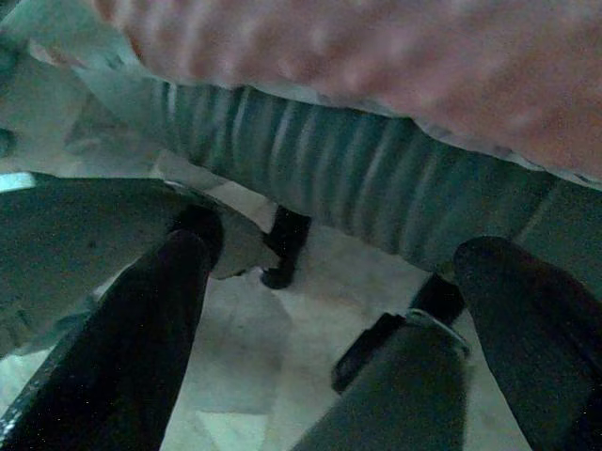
### Estimate the distance from the camera to the surface at (265, 393). Report lengths in cm. Use a full sentence.
The scene depth at the surface at (265, 393) is 73.1 cm.

### Which is closer to the camera if you compare the surface at (222, 283) and the surface at (371, 179)? Use a full sentence.
Between the surface at (222, 283) and the surface at (371, 179), the lens is nearest to the surface at (371, 179).

### At what distance from the camera does the surface at (478, 273) appear (cm)? Use a full sentence.
The surface at (478, 273) appears at a camera distance of 9.2 cm.

### The surface at (367, 209) or the surface at (262, 39), which one's closer? Use a full sentence.
Between the surface at (262, 39) and the surface at (367, 209), the one more in the foreground is the surface at (262, 39).

### How far from the camera would you say the surface at (281, 115) is (cm)? Use a full sentence.
From where the picture was taken, the surface at (281, 115) is about 20.7 cm away.

